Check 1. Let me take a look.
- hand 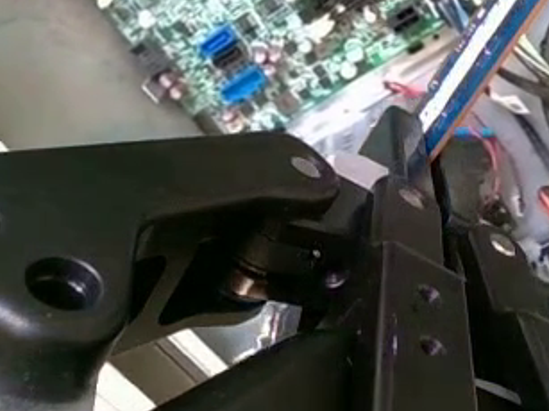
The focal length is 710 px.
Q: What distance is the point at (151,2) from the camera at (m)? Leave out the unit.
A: 0.339
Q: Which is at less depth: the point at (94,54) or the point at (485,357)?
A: point at (485,357)
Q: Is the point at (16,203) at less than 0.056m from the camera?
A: no
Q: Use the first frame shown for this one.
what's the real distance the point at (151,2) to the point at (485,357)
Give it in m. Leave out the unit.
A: 0.280
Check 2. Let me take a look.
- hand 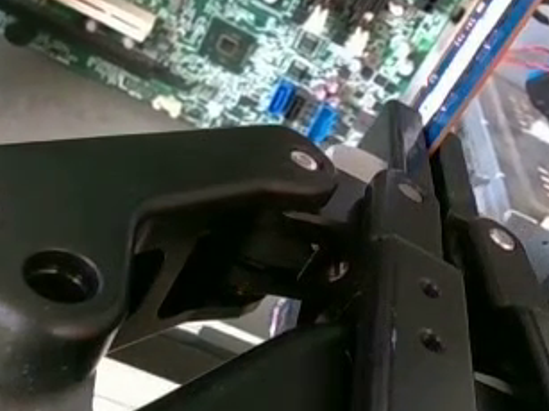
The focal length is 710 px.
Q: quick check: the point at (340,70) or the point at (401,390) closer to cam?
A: point at (401,390)
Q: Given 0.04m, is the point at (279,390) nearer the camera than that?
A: no
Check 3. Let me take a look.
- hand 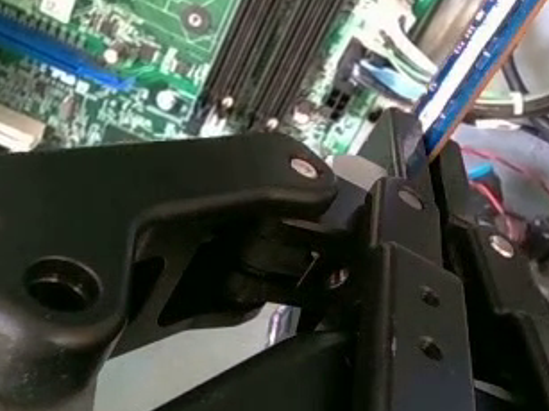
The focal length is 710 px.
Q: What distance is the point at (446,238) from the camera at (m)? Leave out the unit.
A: 0.128
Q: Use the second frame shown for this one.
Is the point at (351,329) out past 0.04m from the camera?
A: yes
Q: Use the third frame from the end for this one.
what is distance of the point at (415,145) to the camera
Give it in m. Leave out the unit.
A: 0.142
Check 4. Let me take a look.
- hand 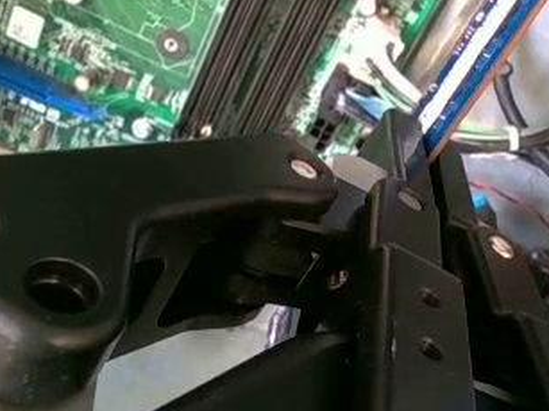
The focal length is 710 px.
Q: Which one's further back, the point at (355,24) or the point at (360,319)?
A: point at (355,24)
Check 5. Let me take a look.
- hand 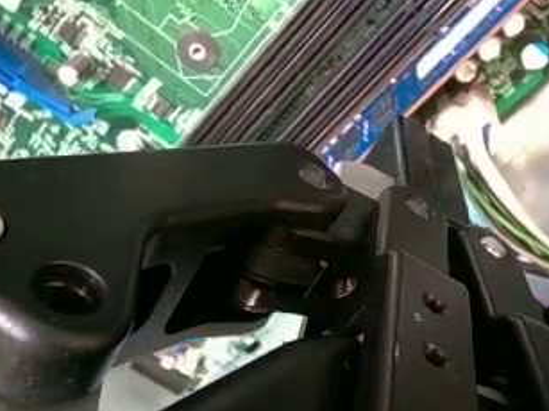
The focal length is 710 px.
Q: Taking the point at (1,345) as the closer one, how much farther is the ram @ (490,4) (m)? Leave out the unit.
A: 0.095
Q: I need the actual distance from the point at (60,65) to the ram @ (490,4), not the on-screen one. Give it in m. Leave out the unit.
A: 0.128
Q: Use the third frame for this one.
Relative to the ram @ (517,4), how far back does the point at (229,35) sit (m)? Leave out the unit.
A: 0.146
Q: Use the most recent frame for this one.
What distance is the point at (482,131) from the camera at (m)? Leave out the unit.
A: 0.182
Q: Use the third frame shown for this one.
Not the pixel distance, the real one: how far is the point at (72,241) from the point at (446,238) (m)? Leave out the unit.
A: 0.072
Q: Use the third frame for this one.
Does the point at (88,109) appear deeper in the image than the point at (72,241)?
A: yes
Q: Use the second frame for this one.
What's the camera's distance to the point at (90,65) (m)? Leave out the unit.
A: 0.361
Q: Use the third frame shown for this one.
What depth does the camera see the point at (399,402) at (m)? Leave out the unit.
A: 0.071
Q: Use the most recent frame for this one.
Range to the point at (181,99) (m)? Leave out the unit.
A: 0.220
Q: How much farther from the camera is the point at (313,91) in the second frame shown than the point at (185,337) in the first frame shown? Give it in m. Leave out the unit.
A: 0.109
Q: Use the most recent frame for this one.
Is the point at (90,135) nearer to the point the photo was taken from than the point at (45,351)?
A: no
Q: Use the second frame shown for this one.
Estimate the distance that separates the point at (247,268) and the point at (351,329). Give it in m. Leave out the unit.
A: 0.024
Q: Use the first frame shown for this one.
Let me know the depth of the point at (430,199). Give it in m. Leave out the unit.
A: 0.121
